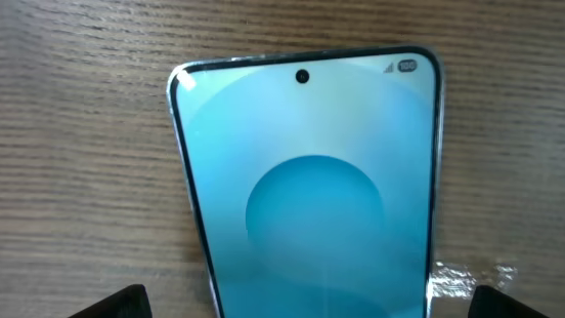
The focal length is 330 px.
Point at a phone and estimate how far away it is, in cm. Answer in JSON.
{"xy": [309, 127], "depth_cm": 8.7}
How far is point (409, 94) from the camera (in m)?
0.085
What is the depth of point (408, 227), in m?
0.098
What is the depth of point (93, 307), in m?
0.075
